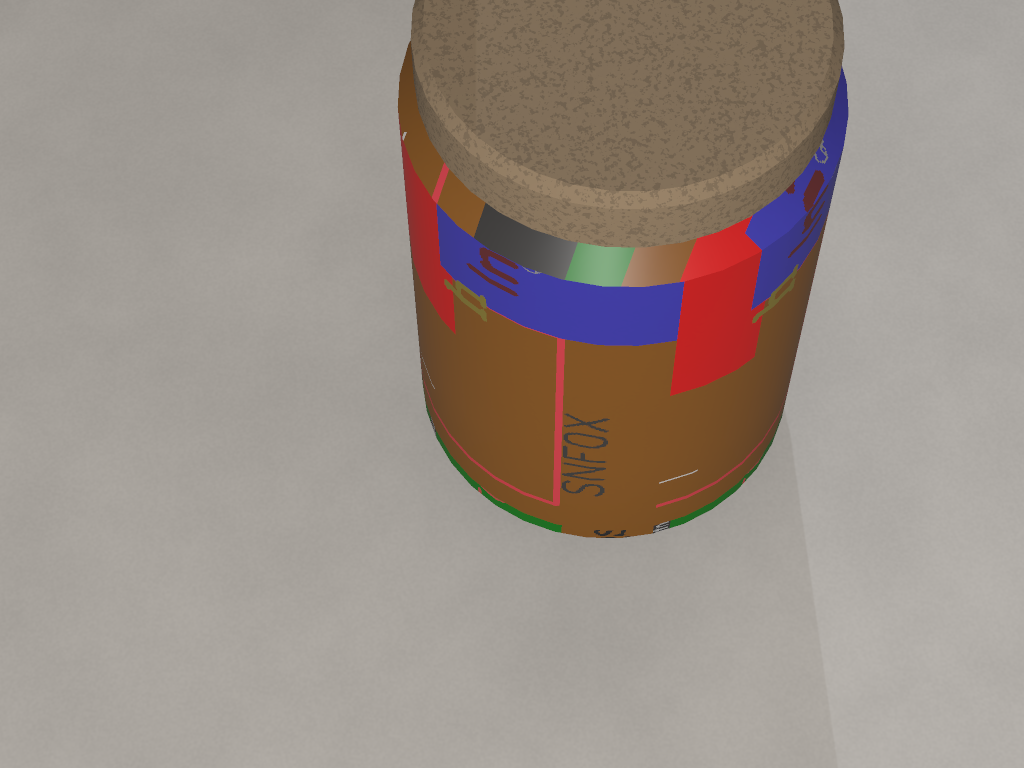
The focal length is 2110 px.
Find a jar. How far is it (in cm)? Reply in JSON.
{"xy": [615, 242], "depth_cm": 33.4}
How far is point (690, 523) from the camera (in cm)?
43.3
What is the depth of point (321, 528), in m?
0.433
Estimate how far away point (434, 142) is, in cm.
34.3
